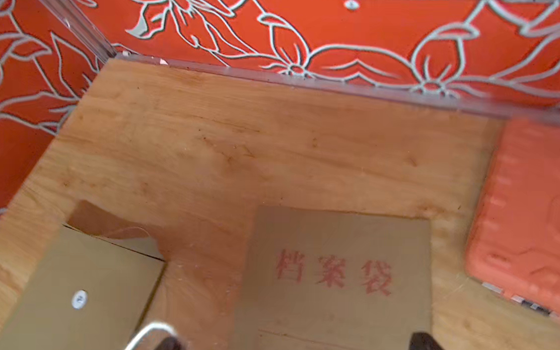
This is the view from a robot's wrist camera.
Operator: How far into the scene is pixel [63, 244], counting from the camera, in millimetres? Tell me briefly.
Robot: The camera sees pixel [63, 244] at a depth of 594 millimetres.
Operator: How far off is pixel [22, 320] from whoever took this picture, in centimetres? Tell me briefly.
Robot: The range from the camera to pixel [22, 320] is 55.4 centimetres.
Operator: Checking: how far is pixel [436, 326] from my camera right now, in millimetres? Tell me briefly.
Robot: Relative to the camera, pixel [436, 326] sits at a depth of 376 millimetres.
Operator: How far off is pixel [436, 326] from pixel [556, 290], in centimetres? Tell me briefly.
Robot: The distance from pixel [556, 290] to pixel [436, 326] is 12.3 centimetres.
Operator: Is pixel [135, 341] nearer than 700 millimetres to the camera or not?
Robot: yep
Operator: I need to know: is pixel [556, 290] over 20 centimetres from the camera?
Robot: yep
